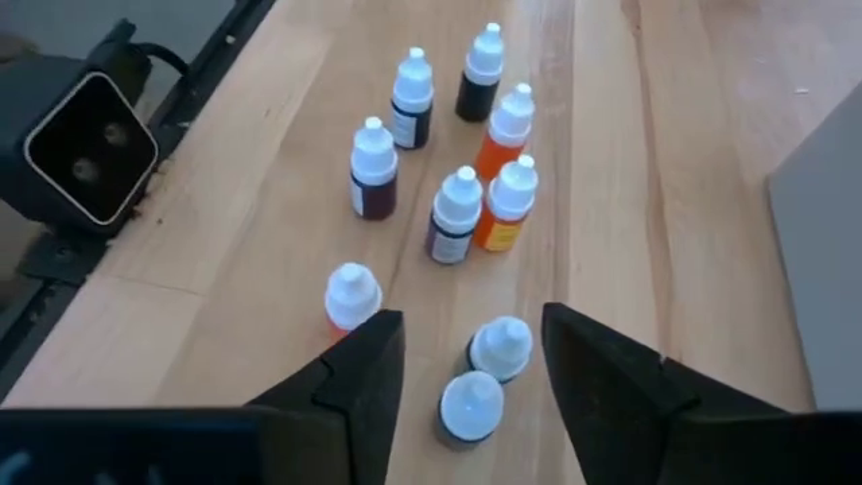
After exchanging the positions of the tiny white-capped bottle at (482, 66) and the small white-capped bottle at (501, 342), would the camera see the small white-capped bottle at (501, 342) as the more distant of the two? yes
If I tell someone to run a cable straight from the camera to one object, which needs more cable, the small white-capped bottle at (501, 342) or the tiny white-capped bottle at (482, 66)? the tiny white-capped bottle
